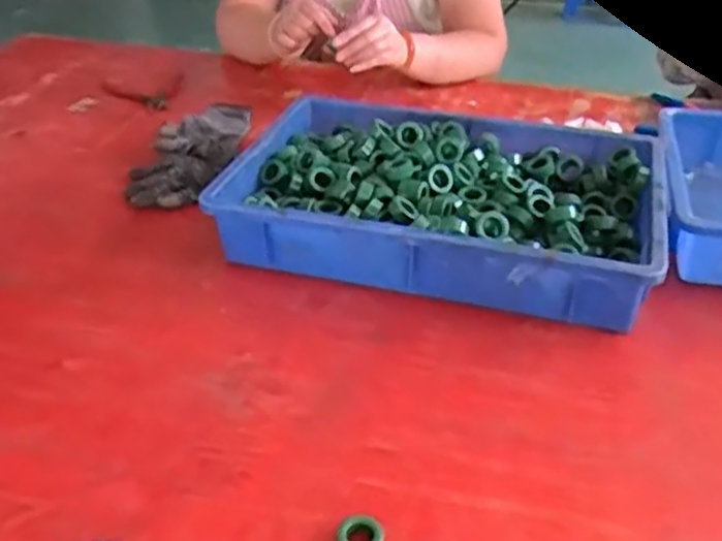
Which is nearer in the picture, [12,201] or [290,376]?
[290,376]

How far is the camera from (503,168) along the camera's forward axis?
33.17 inches

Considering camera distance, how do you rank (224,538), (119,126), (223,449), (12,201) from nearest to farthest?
(224,538) → (223,449) → (12,201) → (119,126)

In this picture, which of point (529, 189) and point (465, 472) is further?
point (529, 189)

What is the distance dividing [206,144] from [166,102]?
0.211m

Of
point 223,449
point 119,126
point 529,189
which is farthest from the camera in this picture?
point 119,126

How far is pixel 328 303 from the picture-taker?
76.0cm

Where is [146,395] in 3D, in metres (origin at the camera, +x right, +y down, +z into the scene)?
(-0.174, 0.102, 0.626)

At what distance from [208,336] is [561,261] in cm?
32.1

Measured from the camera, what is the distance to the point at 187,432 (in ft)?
1.966

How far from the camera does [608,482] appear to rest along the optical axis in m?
0.556

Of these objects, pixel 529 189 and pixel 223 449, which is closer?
pixel 223 449

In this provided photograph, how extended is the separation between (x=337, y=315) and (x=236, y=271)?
128 millimetres

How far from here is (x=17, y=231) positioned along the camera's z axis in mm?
859

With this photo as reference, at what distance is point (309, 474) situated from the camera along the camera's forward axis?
565mm

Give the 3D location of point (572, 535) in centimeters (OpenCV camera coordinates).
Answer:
(14.4, 18.0, 52.5)

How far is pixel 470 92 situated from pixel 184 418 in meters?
0.755

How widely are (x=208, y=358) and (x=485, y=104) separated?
25.89 inches

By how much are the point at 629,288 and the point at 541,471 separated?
0.196 m

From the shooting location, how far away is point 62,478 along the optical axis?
54.7cm

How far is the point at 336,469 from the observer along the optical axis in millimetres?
568

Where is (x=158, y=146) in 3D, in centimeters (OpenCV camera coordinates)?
(-25.6, -15.7, 97.9)

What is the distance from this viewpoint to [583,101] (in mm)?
1160
